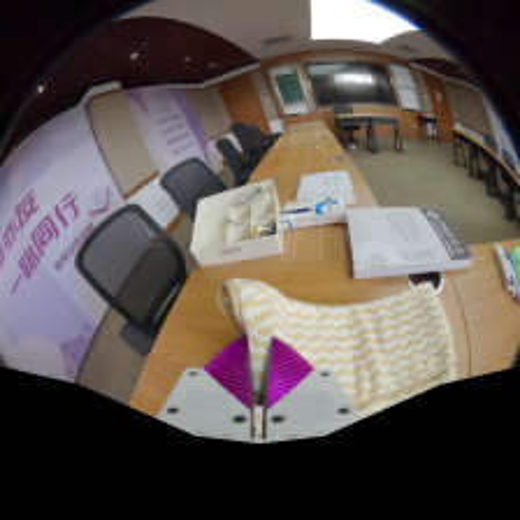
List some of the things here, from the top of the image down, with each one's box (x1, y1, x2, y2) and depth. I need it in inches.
purple white banner: [125, 86, 209, 174], 112.3 in
black mesh chair: [230, 123, 269, 169], 82.5 in
black mesh chair: [248, 125, 281, 149], 104.5 in
black mesh chair: [216, 137, 251, 188], 64.4 in
black mesh chair: [160, 158, 228, 221], 48.6 in
white divided storage box: [190, 179, 283, 267], 18.4 in
black mesh chair: [74, 204, 188, 355], 30.7 in
thick white book: [346, 207, 474, 279], 13.5 in

